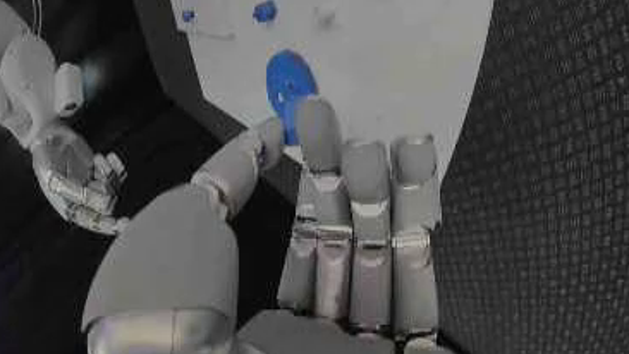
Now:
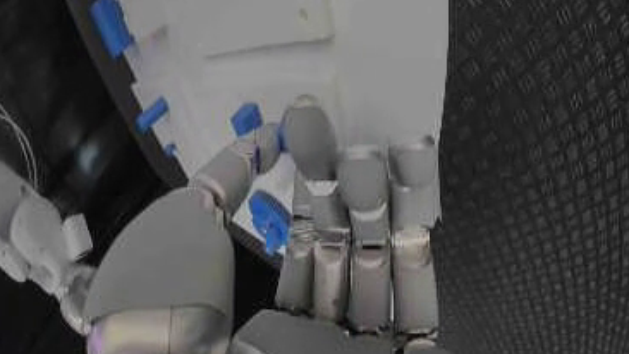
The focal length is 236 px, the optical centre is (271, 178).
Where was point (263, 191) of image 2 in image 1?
[287, 49]
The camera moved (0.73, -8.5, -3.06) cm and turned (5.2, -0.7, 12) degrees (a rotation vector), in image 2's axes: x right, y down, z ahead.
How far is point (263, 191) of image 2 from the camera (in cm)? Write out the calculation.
In image 1: (287, 49)
Lens distortion: too large to triangulate
Depth ≈ 23.5 cm
